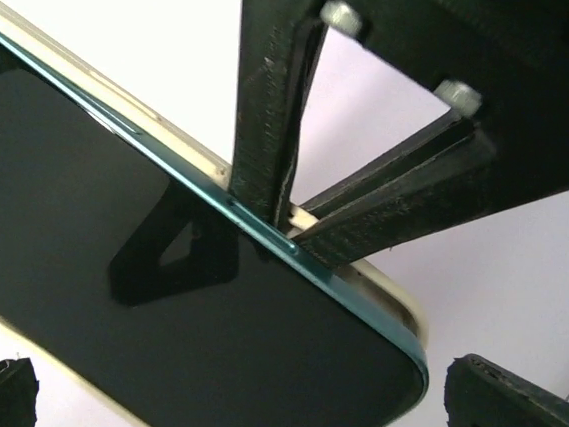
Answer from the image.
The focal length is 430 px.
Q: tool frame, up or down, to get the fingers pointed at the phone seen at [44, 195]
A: Up.
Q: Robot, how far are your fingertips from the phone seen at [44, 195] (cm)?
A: Approximately 6 centimetres.
